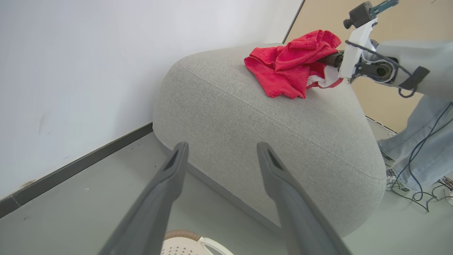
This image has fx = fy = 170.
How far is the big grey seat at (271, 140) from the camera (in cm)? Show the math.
Actual span: about 50.6 cm
Endpoints: (158, 95), (384, 185)
Span in the image = sqrt((384 - 158)^2 + (185 - 95)^2) = 243 px
Depth = focal length * actual span / span in the image = 170 * 50.6 / 243 = 35.4 cm
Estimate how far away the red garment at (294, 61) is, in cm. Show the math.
Actual span: about 11.8 cm
Endpoints: (289, 42), (305, 97)
Span in the image = sqrt((305 - 289)^2 + (97 - 42)^2) = 57 px
Depth = focal length * actual span / span in the image = 170 * 11.8 / 57 = 35.2 cm
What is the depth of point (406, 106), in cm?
144.1
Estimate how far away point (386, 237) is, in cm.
62.6
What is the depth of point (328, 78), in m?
0.368
